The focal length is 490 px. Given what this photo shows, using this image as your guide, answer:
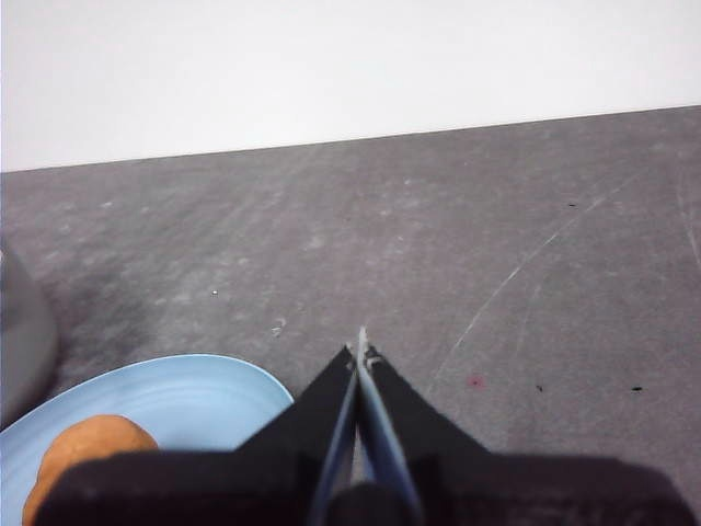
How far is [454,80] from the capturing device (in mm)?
711

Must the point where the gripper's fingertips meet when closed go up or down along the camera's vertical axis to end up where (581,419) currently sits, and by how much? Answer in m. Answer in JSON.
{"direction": "down", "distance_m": 0.060}

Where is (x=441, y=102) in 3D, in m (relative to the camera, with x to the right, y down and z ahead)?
(0.122, -0.235, 0.729)

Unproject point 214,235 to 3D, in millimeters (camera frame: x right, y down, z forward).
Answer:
(-160, -29, 545)

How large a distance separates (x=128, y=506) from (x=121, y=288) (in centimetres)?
46.6

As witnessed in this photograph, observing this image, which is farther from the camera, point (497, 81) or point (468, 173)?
point (497, 81)

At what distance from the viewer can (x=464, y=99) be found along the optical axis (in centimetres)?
72.2

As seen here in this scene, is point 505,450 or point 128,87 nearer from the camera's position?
point 505,450

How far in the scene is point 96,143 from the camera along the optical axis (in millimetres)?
864

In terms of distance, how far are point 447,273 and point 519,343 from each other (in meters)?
0.10

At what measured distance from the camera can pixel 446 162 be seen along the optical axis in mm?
627

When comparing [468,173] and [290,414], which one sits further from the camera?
[468,173]

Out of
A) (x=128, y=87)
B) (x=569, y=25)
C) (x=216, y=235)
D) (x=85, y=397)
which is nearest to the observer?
(x=85, y=397)

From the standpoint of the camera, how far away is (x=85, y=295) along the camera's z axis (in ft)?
1.55

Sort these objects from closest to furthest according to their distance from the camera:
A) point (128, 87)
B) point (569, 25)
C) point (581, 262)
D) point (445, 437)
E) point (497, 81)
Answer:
point (445, 437) < point (581, 262) < point (569, 25) < point (497, 81) < point (128, 87)

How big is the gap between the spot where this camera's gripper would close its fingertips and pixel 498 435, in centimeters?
17.0

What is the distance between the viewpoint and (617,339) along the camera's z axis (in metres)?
0.32

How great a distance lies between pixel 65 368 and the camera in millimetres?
379

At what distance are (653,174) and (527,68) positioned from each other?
0.26m

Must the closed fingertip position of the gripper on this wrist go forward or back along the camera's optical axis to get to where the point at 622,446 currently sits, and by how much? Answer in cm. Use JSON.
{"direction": "forward", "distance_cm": 11.9}

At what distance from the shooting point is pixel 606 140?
0.60 m

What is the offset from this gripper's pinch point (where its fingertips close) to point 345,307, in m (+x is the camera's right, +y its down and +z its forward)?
(-0.011, 0.011, 0.257)

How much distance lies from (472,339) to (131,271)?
1.149 feet

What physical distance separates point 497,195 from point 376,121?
30.6 cm

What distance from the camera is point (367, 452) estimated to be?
10.9cm

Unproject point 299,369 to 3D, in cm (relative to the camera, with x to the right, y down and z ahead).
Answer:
(-4.1, 7.5, 34.0)

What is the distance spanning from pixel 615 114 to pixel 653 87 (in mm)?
57
